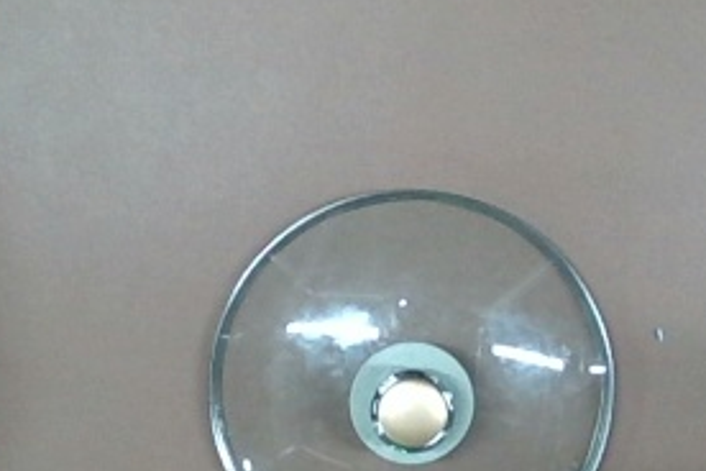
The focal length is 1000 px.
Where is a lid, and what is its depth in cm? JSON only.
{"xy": [413, 367], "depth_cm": 54.8}
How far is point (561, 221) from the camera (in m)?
0.58
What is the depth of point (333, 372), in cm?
59.5
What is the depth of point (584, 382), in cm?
59.3
